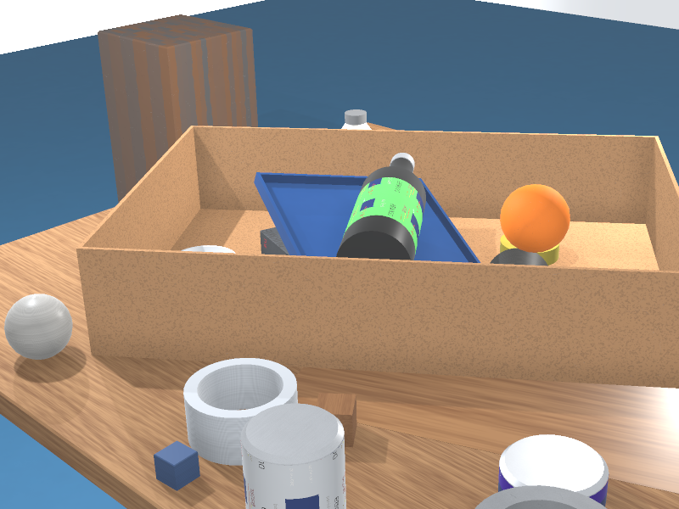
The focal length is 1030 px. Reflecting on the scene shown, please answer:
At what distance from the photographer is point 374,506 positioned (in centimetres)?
82.5

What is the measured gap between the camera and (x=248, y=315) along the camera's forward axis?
1.011 meters

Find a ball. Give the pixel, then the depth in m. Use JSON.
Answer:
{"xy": [38, 327], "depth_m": 1.016}

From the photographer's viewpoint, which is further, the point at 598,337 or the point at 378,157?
the point at 378,157

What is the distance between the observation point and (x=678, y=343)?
95.3cm

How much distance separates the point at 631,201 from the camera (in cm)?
131.5

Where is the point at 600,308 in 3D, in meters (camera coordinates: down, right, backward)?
(0.050, 0.241, -0.951)

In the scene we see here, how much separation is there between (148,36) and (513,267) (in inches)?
78.47

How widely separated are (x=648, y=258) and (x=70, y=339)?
674 mm

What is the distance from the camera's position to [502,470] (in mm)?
812

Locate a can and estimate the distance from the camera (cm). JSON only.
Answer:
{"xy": [554, 466], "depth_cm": 81.0}

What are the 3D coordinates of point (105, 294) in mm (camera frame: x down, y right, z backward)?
(40, -233, -1026)

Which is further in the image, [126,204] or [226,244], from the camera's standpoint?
[226,244]

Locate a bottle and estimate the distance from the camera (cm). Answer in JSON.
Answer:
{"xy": [386, 214], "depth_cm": 104.1}

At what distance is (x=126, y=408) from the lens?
3.170 ft

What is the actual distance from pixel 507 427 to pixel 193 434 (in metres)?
0.278

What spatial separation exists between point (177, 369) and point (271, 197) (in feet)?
0.795

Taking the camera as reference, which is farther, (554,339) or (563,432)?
(554,339)

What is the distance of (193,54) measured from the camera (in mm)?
2670

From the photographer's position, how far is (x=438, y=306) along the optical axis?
3.200ft
